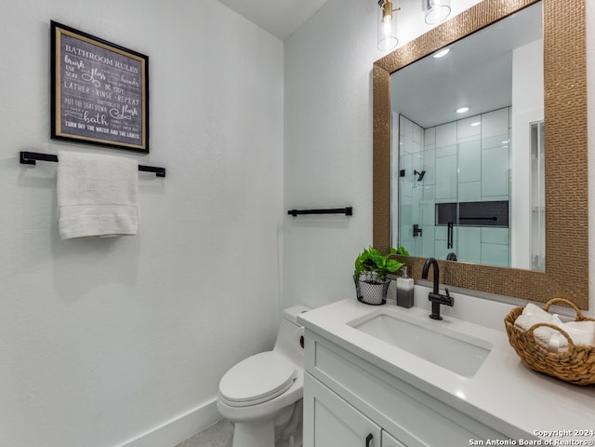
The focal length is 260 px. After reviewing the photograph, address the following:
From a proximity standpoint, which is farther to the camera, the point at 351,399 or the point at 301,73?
the point at 301,73

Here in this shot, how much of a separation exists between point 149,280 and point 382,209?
49.1 inches

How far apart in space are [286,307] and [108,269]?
1111 millimetres

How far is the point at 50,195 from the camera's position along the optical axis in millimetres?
1086

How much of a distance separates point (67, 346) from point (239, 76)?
66.7 inches

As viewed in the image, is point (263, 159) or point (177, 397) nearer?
point (177, 397)

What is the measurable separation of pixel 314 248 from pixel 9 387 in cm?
148

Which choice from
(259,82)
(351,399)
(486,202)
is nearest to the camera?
(351,399)

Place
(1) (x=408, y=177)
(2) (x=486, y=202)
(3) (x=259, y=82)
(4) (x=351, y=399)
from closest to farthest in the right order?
(4) (x=351, y=399) < (2) (x=486, y=202) < (1) (x=408, y=177) < (3) (x=259, y=82)

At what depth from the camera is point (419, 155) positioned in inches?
45.4

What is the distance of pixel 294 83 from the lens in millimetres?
1791

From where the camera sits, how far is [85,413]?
1156 mm

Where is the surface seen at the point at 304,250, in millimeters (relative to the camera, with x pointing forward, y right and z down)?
(1709, 47, 184)

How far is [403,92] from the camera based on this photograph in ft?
3.94

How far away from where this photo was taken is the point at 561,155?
0.78m

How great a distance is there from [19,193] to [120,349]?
31.9 inches

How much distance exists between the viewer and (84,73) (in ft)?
3.71

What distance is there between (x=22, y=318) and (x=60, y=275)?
19cm

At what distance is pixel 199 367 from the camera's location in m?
1.50

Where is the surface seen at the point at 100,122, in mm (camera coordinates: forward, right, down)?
(1174, -905, -464)

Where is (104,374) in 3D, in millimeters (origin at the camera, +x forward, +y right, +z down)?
(1204, -910, 713)

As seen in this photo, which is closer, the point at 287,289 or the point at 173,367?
the point at 173,367

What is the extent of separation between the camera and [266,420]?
1.18 meters
